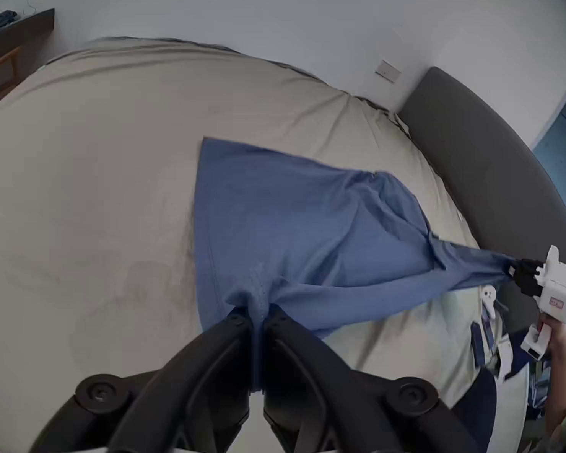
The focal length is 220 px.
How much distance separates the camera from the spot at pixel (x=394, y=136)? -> about 999 mm
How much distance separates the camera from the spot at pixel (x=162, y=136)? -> about 365 mm
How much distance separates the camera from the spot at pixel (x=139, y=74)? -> about 459 mm
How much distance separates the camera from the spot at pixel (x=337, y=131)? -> about 684 mm
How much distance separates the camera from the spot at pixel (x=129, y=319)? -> about 199 mm
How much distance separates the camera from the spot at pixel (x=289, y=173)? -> about 430 mm
